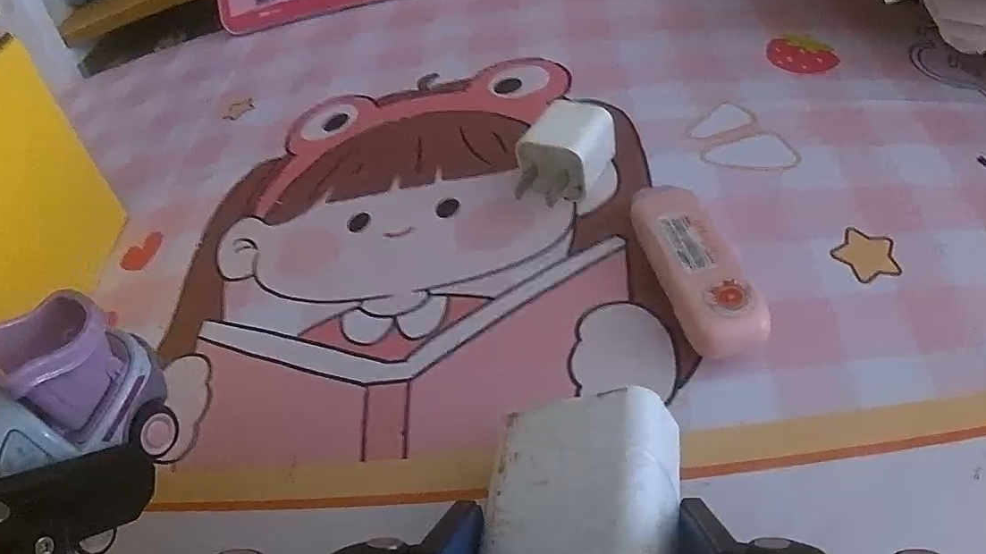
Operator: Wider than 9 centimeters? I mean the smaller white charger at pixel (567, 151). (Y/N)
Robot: N
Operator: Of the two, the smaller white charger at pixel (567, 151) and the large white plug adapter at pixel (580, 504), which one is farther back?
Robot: smaller white charger
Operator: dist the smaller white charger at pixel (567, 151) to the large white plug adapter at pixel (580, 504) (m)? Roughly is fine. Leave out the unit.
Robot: 0.14
